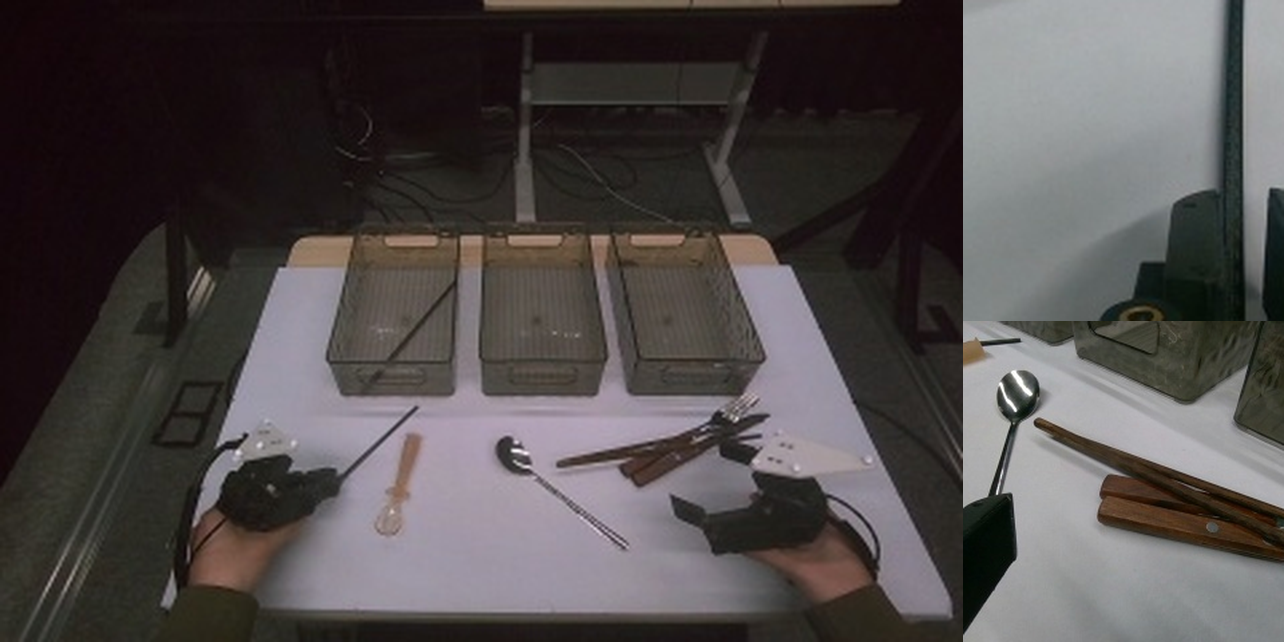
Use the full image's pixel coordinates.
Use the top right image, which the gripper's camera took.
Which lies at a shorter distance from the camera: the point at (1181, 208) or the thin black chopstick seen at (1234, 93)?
The point at (1181, 208)
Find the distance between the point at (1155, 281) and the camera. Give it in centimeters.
Around 8.2 centimeters
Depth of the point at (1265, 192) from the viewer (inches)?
Around 4.8 inches
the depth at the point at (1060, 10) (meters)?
Around 0.151 meters
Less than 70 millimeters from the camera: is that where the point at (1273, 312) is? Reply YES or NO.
NO
